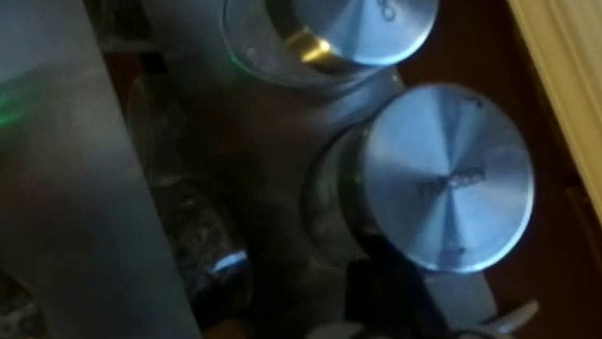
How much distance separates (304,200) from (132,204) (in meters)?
0.04

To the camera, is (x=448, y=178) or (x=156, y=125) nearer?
(x=448, y=178)

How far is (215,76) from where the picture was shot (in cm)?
18.8

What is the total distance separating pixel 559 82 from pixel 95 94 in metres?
0.29

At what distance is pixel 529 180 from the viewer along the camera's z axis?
0.18 metres

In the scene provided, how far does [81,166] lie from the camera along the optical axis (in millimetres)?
163

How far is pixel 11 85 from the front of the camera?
0.532 feet

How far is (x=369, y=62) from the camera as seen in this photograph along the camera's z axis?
16.8cm

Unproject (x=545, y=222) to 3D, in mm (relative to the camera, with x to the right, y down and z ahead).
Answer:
(135, 30, 436)

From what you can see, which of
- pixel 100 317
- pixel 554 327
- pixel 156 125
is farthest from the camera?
pixel 554 327

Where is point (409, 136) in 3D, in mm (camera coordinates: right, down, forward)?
(23, -7, 170)

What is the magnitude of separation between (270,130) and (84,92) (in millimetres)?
46

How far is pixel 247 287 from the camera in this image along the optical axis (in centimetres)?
18.7

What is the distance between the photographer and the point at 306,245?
7.35 inches

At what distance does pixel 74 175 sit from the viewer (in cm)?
16.2

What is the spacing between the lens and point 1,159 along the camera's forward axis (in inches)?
6.29

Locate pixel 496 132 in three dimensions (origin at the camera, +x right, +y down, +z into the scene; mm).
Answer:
(44, -8, 177)

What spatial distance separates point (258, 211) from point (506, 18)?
0.30 metres

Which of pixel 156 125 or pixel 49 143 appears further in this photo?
pixel 156 125

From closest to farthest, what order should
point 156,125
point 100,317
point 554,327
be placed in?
1. point 100,317
2. point 156,125
3. point 554,327

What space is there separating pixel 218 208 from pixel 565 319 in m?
0.30

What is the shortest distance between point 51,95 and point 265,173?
0.05 metres

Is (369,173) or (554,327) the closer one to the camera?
(369,173)
